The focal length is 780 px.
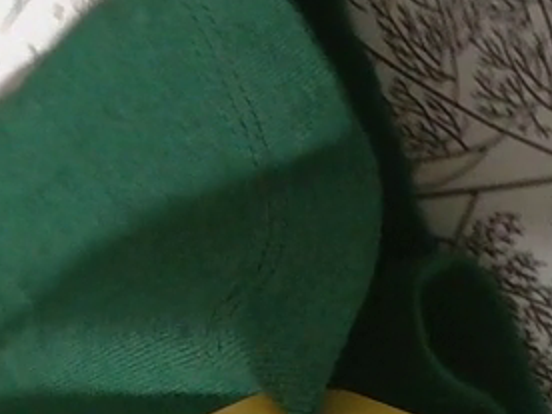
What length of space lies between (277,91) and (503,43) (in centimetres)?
3.8

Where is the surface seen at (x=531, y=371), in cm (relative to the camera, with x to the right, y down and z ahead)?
(3.8, 2.4, 11.7)

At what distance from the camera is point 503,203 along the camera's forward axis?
0.376 ft

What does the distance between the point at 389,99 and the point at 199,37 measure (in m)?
0.037

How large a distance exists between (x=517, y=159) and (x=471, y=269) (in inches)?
0.71

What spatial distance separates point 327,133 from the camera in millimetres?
123

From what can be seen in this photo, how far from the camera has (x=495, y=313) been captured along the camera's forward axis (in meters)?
0.117

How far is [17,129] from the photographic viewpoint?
0.172m

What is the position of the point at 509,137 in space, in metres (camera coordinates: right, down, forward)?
(0.034, -0.010, 0.111)

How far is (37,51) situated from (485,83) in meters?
0.105

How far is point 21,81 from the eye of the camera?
178mm

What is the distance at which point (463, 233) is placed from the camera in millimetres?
120

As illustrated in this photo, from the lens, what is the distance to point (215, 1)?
13.2 cm

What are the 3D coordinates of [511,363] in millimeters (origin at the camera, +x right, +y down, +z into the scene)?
(35, 23, 116)

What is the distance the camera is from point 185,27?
0.138 m

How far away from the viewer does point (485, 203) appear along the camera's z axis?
116 millimetres
